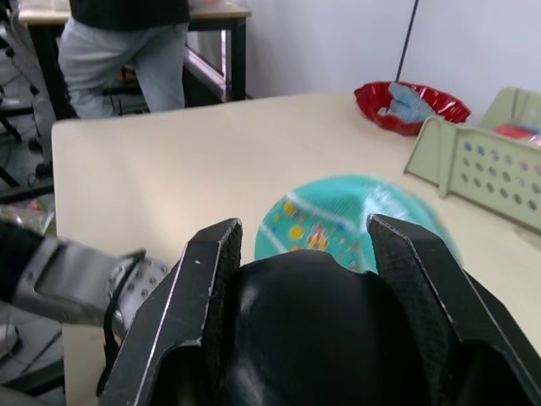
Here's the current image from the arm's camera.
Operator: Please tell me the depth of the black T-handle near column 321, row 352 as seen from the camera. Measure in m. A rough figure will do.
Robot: Approx. 0.07 meters
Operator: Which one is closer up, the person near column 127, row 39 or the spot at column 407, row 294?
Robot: The spot at column 407, row 294
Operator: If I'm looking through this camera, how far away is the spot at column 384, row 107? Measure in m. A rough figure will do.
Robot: Approx. 0.79 meters
